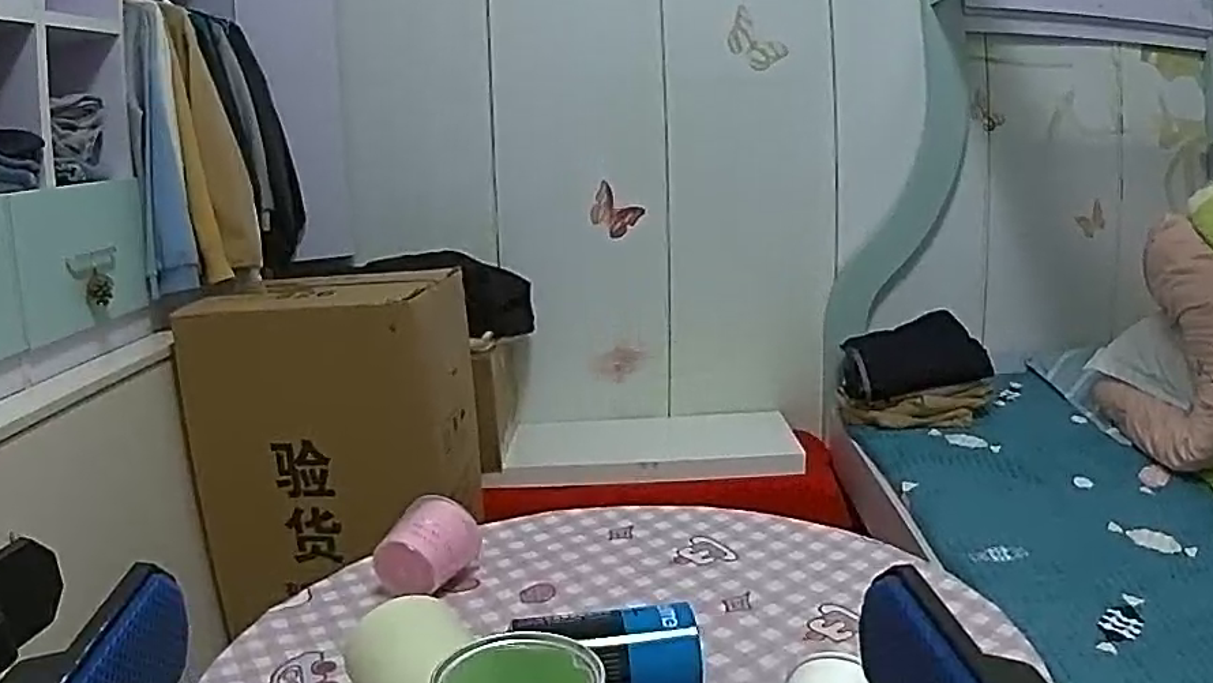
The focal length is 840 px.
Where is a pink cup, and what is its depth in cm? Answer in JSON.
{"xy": [428, 544], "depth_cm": 62.1}
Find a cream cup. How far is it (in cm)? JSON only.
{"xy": [401, 678], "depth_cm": 42.5}
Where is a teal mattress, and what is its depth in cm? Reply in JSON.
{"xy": [1202, 582], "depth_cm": 86.9}
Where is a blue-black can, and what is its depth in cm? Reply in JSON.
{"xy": [630, 657], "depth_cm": 44.4}
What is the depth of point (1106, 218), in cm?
171.6
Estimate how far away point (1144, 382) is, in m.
1.356
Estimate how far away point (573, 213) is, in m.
1.910
